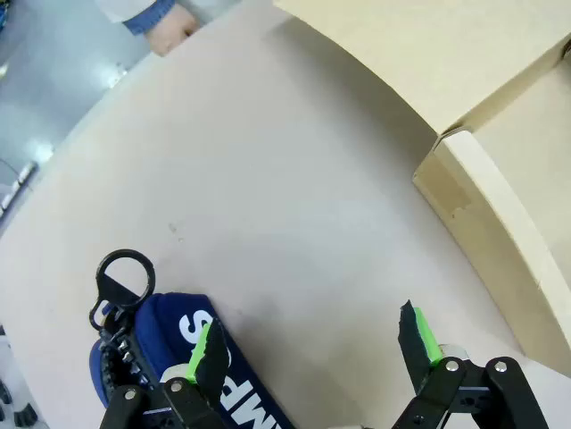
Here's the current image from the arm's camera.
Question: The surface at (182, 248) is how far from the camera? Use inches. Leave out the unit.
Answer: 10.4

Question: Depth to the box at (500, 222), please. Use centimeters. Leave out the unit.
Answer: 14.6

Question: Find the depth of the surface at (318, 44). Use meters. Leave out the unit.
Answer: 0.272

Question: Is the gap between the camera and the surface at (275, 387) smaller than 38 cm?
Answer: Yes

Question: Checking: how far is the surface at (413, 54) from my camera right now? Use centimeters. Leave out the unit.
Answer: 17.3

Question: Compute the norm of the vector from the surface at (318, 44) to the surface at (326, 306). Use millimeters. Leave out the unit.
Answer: 232

